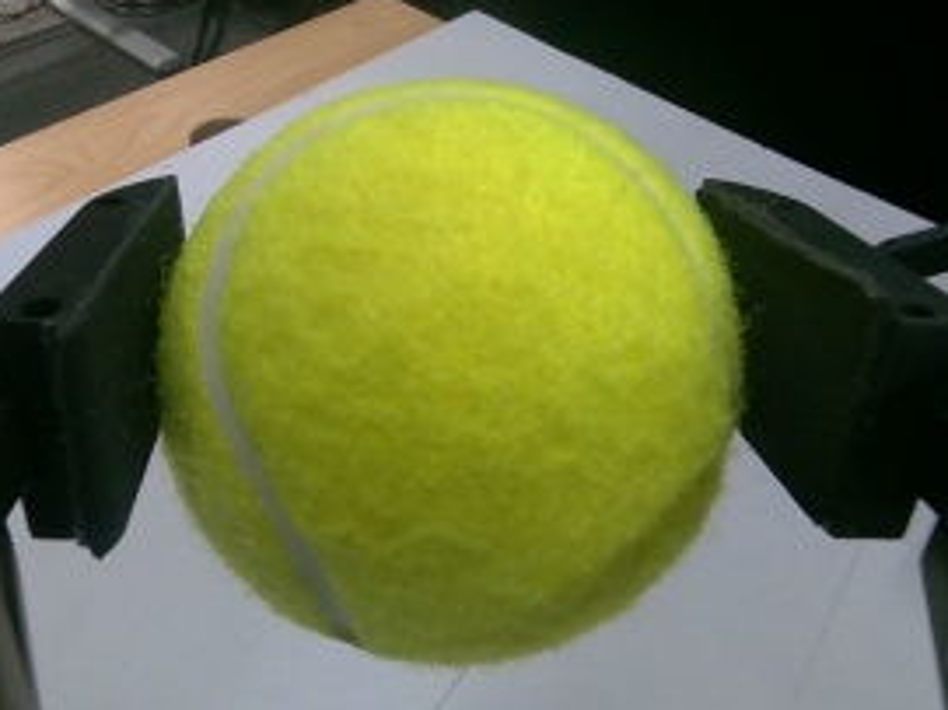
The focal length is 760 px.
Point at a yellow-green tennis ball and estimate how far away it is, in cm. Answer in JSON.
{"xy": [453, 323], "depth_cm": 7.7}
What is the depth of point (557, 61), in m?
0.58
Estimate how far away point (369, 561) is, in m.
0.08
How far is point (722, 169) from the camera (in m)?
0.50
